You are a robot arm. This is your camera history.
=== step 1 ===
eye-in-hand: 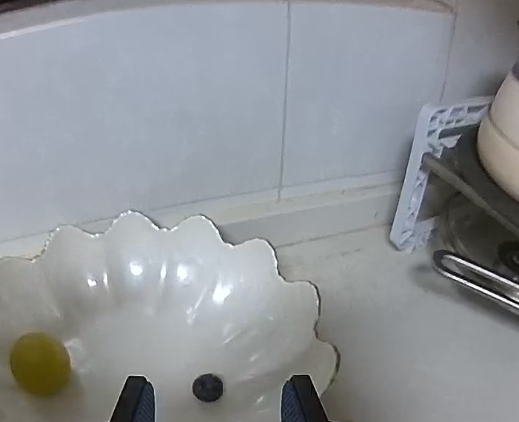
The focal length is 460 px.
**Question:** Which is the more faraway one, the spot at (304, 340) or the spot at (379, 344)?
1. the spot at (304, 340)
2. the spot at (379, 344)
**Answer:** 2

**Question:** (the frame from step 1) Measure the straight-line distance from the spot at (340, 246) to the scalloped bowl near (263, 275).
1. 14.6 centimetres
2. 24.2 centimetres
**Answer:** 1

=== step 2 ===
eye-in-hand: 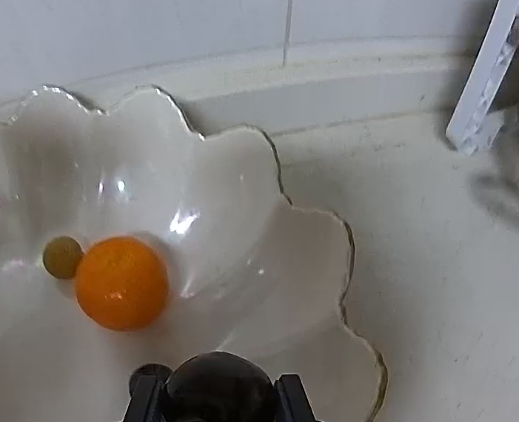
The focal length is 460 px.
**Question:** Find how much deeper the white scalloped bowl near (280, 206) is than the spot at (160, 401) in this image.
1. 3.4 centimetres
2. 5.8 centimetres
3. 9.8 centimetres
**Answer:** 3

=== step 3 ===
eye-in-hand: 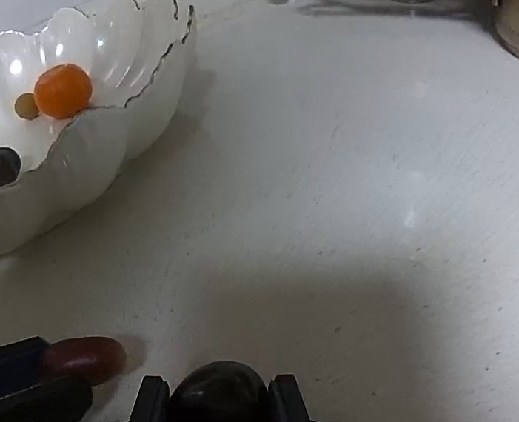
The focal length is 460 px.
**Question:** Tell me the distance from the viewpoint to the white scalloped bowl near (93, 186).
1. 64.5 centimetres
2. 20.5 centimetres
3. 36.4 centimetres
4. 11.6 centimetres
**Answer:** 2

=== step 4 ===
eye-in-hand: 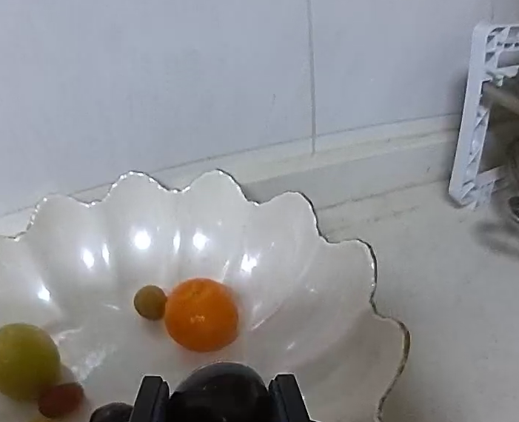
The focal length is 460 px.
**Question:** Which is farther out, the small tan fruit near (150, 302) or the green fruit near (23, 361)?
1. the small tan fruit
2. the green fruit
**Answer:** 1

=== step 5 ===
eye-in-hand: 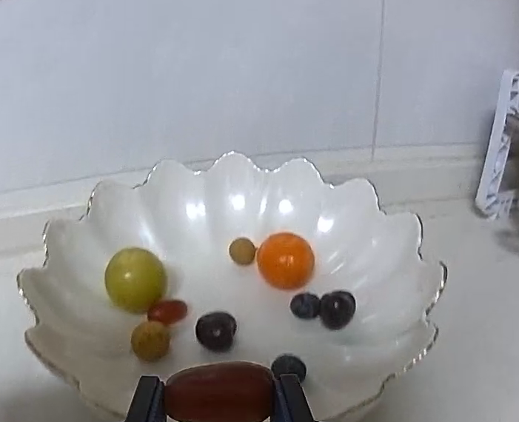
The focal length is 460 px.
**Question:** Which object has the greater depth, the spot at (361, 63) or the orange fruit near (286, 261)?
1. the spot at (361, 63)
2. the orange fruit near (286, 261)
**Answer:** 1

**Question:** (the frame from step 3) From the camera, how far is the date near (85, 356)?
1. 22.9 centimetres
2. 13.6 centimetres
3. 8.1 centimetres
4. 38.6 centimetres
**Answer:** 2

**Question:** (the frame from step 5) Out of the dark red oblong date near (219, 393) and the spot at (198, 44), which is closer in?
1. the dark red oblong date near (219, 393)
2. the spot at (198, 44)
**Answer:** 1

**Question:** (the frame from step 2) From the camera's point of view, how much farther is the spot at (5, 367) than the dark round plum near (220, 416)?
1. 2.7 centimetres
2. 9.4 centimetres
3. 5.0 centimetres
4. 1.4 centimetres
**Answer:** 2

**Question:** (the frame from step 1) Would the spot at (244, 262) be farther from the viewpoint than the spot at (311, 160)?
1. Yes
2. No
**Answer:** 2

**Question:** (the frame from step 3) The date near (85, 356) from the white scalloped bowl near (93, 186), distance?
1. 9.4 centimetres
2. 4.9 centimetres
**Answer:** 1

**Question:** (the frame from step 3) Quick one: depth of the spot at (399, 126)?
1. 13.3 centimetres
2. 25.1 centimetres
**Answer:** 2

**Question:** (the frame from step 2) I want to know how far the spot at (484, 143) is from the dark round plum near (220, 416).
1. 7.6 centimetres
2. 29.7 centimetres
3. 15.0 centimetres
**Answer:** 2

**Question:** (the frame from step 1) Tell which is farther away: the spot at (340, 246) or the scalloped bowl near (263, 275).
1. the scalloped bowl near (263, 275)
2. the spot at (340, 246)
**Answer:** 2

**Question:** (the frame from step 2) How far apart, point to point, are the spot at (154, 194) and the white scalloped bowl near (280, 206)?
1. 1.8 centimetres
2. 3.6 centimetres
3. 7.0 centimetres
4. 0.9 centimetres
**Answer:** 3

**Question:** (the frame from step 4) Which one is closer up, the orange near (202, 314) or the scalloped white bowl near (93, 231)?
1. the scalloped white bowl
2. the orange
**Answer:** 2

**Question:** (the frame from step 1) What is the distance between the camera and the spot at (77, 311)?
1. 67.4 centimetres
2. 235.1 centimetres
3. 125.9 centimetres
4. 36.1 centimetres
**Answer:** 4

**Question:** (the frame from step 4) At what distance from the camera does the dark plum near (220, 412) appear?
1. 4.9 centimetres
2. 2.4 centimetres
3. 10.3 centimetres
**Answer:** 3

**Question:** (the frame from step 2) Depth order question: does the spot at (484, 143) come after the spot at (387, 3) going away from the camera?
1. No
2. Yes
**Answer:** 2

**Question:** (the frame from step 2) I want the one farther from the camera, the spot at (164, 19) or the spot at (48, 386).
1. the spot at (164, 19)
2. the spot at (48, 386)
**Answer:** 1

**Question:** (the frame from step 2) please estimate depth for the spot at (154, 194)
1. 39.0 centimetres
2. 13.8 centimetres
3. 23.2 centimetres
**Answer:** 3

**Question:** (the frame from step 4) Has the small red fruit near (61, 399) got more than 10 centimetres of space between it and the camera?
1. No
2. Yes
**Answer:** 2

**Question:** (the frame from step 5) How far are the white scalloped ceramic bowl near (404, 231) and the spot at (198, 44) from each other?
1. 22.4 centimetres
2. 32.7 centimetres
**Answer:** 1

